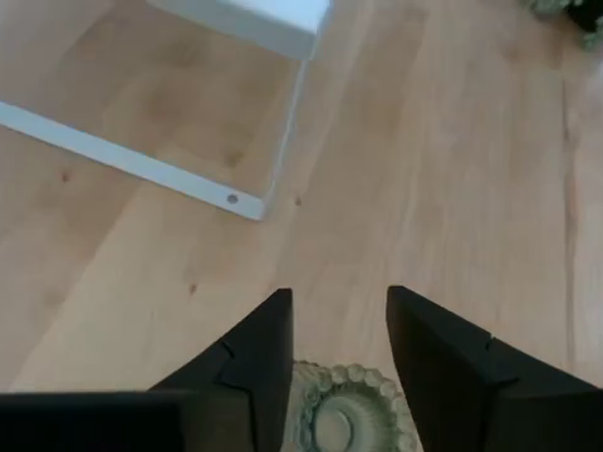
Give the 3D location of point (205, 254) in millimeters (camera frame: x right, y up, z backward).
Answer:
(-53, -16, -226)

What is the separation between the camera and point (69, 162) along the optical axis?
0.235 m

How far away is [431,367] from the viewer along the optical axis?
7.8 cm

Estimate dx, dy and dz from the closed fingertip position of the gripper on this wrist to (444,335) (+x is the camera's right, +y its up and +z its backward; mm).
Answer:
(17, 0, 34)

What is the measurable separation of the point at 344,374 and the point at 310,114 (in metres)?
0.177

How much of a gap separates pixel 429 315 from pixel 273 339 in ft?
0.109

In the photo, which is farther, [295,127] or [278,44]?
[295,127]

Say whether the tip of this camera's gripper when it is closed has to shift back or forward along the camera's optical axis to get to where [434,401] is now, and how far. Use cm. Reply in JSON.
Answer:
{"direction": "back", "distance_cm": 3.2}

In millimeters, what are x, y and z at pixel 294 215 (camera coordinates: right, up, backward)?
(-4, 6, -250)

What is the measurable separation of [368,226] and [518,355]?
0.193m

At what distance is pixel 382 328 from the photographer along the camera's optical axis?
229 millimetres

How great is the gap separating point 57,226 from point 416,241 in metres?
0.209

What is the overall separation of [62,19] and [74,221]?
0.165 metres

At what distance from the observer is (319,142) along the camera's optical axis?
0.921ft

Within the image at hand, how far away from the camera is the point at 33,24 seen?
10.94 inches

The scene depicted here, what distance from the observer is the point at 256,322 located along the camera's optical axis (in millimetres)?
82

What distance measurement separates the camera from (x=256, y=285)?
0.225 meters

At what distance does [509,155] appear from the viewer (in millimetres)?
316

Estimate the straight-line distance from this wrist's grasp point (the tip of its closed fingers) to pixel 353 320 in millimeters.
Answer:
124

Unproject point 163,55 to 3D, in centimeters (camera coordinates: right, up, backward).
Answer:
(-9.8, 12.1, -28.8)

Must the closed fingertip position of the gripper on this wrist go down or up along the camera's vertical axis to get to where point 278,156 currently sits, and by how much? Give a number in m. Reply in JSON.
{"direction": "up", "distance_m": 0.066}

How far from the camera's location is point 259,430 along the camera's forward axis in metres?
0.063

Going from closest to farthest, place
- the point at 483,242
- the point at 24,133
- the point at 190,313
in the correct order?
the point at 190,313 → the point at 24,133 → the point at 483,242

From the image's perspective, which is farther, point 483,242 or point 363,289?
point 483,242

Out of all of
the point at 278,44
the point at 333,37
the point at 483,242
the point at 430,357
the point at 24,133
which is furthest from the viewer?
the point at 333,37

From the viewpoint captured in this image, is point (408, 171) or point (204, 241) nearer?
point (204, 241)

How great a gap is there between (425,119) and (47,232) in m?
0.265
